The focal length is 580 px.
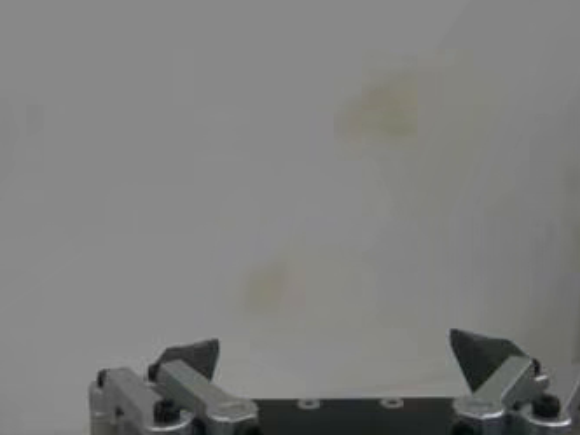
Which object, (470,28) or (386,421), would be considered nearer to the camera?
(386,421)

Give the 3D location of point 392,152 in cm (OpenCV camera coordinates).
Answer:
(11.6, -7.3, 65.1)

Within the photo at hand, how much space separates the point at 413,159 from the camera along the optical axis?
0.653 metres

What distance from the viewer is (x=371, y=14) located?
62.6 centimetres

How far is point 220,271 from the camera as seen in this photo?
661 millimetres

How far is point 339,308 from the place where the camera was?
674mm

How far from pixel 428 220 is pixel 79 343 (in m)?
0.425

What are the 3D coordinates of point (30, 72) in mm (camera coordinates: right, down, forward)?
(-276, -154, 619)

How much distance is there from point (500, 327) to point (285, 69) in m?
0.397

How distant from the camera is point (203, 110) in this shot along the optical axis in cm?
63.3

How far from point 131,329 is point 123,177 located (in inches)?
6.85

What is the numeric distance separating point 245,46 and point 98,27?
0.512 feet

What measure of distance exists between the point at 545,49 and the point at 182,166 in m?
0.432

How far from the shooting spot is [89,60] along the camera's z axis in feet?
2.033

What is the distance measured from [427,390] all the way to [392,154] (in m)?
0.277

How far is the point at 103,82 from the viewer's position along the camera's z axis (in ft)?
2.047

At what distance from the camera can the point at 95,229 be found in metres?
0.648

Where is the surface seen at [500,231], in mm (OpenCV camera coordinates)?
(248, 16, 671)

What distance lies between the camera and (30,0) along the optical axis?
608 millimetres

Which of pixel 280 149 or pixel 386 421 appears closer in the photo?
pixel 386 421

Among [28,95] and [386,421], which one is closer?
[386,421]
